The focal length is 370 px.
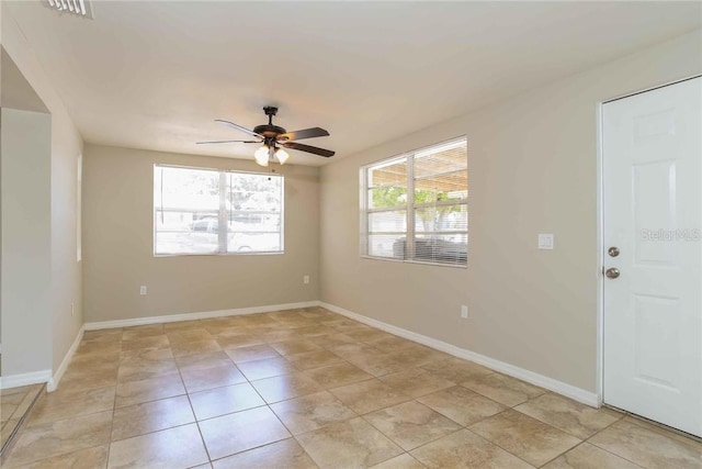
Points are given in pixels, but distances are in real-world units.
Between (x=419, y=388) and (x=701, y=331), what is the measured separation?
1.84 metres

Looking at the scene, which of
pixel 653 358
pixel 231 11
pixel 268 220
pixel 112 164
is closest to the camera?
pixel 231 11

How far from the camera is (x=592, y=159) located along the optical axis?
269 cm

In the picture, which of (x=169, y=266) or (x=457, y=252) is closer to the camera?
(x=457, y=252)

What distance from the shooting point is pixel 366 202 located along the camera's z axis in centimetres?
529

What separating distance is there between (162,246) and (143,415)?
10.5ft

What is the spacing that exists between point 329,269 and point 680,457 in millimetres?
4588

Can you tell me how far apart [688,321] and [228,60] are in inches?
133

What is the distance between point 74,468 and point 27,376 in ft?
4.54

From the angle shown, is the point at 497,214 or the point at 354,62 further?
the point at 497,214

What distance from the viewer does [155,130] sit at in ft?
13.7

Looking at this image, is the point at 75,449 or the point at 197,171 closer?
the point at 75,449

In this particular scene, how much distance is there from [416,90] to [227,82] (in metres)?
1.51

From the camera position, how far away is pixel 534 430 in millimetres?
2344

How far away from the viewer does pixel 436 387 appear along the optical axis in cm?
300

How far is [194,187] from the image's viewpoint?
5.47 metres

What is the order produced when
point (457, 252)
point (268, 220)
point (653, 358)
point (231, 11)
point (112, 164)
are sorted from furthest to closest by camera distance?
1. point (268, 220)
2. point (112, 164)
3. point (457, 252)
4. point (653, 358)
5. point (231, 11)

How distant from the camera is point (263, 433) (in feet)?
7.56

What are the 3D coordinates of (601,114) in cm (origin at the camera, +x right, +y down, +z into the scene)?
(179, -86, 266)

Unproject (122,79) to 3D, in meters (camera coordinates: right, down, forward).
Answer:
(-1.75, -1.18, 2.84)

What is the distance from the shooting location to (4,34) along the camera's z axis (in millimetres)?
1961

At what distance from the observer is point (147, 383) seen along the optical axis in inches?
121

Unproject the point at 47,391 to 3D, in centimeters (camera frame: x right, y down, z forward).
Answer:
(-235, 121, 288)
